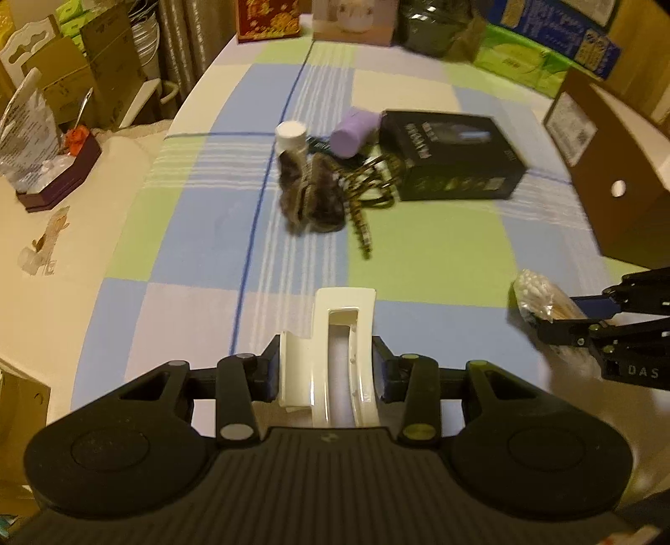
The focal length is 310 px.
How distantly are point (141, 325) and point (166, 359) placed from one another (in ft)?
0.107

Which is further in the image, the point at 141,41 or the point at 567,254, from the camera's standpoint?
the point at 141,41

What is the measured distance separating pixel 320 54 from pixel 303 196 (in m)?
0.330

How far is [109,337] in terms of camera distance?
0.179 metres

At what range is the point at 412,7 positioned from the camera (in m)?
0.346

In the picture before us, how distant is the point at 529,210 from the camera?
0.875 feet

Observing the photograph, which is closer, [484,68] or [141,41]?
[484,68]

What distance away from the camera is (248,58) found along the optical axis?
376 mm

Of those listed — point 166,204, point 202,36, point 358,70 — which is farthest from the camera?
point 202,36

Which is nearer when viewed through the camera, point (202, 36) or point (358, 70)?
point (358, 70)

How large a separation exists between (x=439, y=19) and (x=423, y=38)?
4.8 centimetres

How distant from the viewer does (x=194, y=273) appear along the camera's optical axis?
0.210m

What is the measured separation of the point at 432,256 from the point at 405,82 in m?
0.278

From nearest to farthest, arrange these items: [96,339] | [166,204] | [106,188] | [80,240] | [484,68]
[96,339] < [166,204] < [484,68] < [80,240] < [106,188]

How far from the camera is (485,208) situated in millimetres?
262

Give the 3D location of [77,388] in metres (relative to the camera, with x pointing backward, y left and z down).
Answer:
(-0.157, 0.180, 0.087)

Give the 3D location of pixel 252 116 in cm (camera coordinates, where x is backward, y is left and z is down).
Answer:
(-30.4, 8.3, -16.3)

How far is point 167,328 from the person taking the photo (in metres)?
0.188

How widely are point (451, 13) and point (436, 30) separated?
42 millimetres

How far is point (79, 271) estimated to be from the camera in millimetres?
492

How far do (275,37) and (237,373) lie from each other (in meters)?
0.523

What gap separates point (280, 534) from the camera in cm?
3.5

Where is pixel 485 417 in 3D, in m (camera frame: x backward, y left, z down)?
(-0.060, -0.037, 0.035)
